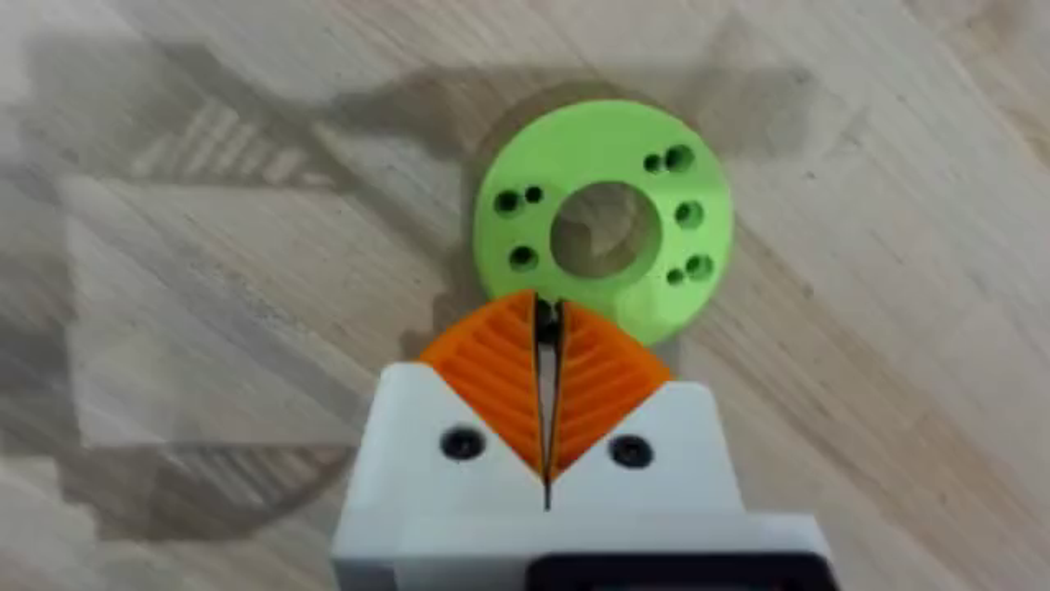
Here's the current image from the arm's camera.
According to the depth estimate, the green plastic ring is 7.0 in from the camera.
